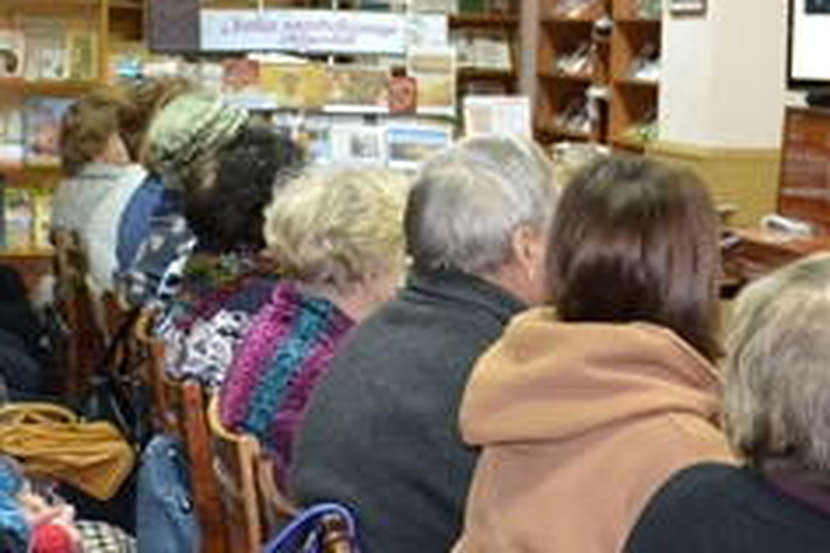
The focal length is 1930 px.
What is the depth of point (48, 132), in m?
8.750
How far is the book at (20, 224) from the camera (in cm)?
883.6
